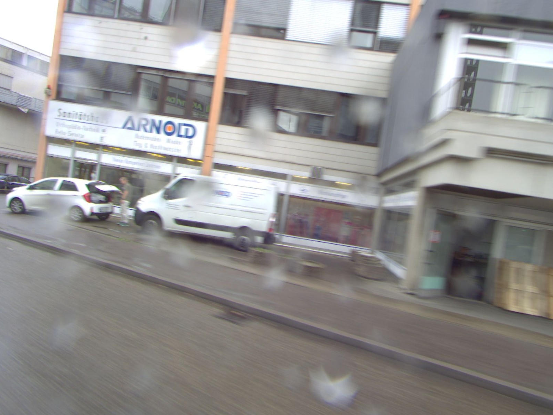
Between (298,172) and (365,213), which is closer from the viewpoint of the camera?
(298,172)

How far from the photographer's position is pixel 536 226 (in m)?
8.63

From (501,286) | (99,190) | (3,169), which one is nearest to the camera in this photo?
(501,286)

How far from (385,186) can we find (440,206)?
4.88 metres

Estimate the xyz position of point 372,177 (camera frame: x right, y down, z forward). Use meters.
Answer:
(3.94, -1.17, 13.88)

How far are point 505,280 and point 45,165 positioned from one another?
17.9 m

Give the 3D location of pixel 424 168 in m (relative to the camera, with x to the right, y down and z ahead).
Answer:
(3.73, -0.93, 8.51)

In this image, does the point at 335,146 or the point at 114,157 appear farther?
the point at 114,157

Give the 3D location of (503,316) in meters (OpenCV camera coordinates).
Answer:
(5.28, 2.43, 7.73)

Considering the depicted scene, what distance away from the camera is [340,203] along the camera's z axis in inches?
551

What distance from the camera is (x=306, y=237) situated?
14.4 m

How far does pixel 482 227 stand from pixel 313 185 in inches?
264

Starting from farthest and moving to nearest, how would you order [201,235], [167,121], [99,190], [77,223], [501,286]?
1. [167,121]
2. [99,190]
3. [77,223]
4. [201,235]
5. [501,286]

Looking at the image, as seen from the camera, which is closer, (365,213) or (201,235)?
(201,235)

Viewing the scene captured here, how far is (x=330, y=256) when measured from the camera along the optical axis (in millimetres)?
13604

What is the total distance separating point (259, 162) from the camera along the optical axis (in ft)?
47.1

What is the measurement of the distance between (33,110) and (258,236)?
97.6ft

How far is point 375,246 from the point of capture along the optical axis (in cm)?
1376

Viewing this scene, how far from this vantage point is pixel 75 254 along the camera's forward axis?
24.2 feet

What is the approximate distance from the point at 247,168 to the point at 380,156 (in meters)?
5.40

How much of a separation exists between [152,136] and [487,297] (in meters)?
13.3

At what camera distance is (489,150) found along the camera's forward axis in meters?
6.72

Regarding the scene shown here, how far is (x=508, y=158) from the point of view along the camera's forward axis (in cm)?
671
